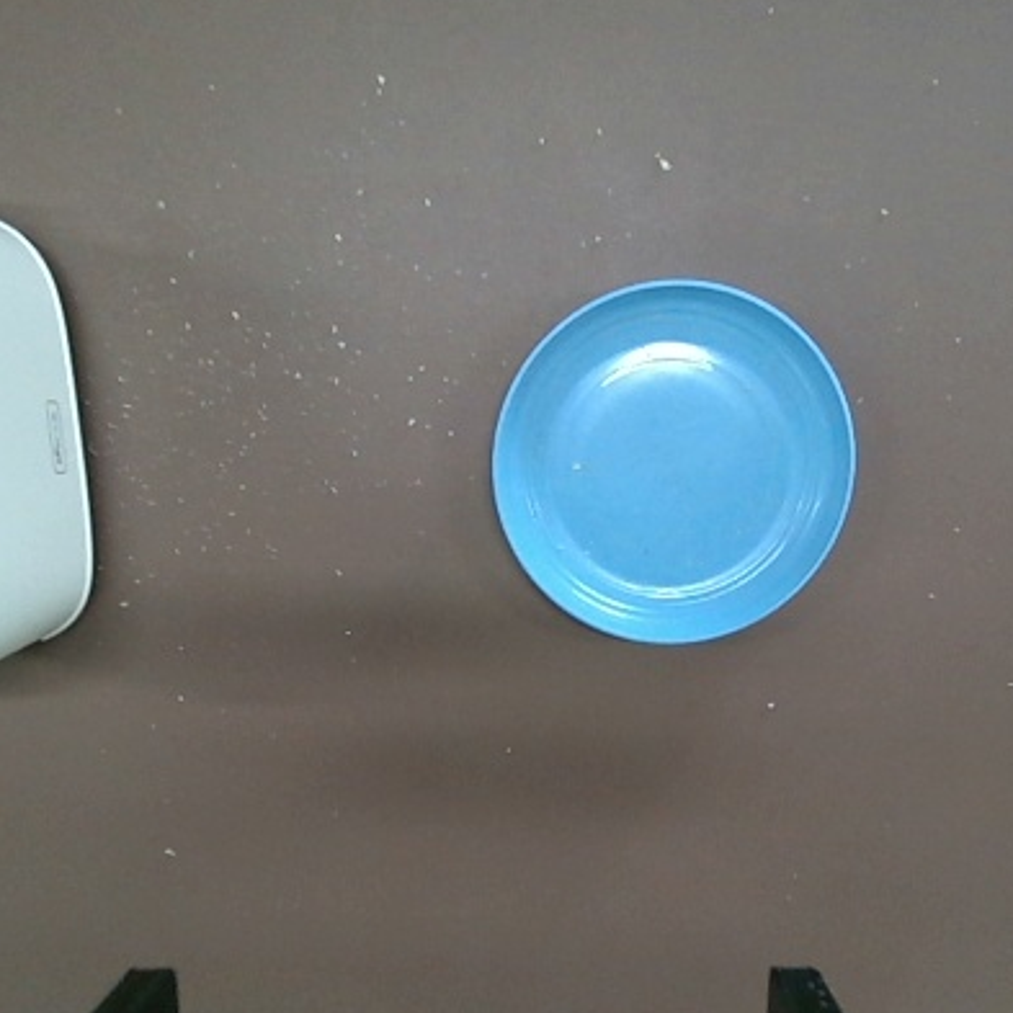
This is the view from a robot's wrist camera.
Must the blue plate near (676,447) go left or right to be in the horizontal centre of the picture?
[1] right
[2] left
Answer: [2] left
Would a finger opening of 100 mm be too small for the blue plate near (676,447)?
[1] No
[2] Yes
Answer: [2] Yes
